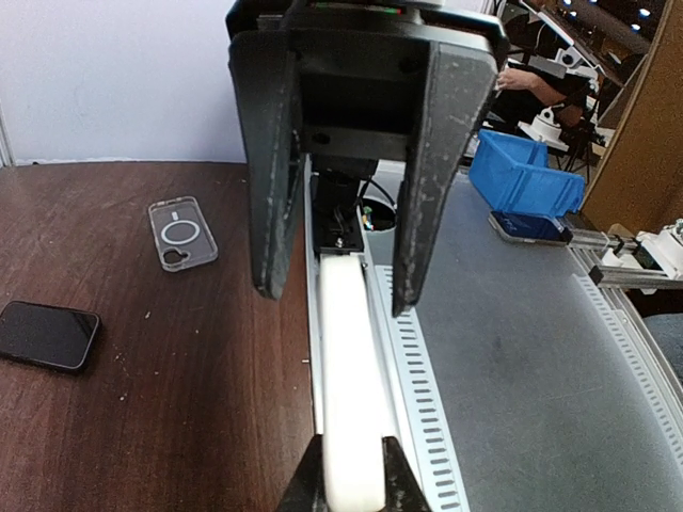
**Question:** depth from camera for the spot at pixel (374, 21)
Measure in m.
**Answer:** 0.097

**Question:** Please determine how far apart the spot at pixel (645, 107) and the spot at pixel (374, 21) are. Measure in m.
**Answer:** 3.047

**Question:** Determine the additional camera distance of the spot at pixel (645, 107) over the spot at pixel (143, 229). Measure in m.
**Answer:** 1.436

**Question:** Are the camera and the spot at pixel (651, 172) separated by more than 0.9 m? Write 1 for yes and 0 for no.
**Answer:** 1

